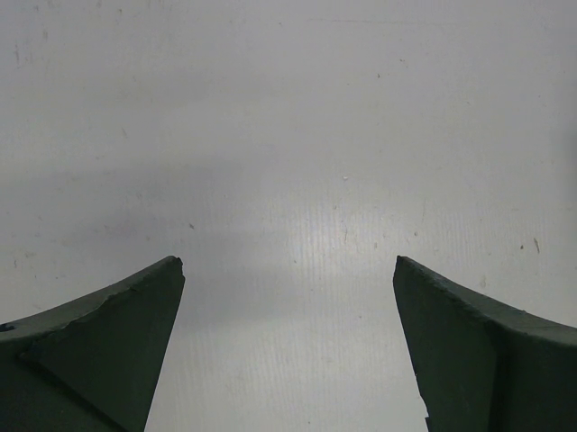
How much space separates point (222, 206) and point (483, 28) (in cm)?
29.6

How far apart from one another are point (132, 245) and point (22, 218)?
0.272 ft

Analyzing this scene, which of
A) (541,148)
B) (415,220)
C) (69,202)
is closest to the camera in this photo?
(69,202)

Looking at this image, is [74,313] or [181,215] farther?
[181,215]

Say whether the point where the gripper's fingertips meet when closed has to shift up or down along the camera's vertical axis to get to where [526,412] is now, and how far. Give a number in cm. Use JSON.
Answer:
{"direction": "down", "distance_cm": 1.9}

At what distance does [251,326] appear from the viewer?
0.954ft

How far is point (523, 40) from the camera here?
1.106 feet

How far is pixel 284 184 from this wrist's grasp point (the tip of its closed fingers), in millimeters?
155

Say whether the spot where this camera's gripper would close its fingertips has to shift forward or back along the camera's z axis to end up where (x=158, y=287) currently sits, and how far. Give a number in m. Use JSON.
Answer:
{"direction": "back", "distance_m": 0.029}

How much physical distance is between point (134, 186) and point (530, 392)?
0.907ft

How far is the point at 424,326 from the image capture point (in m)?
0.115

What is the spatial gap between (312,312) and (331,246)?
5.9 cm

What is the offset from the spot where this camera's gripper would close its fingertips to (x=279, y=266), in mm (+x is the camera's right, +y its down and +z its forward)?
(-8, 21, 146)

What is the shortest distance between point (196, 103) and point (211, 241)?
0.114 meters

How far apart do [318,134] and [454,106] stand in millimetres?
133

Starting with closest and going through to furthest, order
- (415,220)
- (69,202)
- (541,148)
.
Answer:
1. (69,202)
2. (415,220)
3. (541,148)

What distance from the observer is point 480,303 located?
0.093m

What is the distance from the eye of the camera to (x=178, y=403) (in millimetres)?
280

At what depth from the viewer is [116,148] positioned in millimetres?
276

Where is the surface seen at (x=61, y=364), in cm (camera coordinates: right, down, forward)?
(-4.6, 2.9, 7.1)

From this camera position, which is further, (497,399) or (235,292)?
(235,292)

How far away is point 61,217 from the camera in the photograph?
0.269 meters

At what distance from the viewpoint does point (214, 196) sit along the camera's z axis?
288mm

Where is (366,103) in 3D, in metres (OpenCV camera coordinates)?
(0.068, -0.103, 0.310)

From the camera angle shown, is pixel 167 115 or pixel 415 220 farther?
pixel 415 220

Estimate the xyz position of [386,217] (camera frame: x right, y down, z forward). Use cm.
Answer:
(8.6, -0.2, 31.1)

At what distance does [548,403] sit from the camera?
0.062 metres
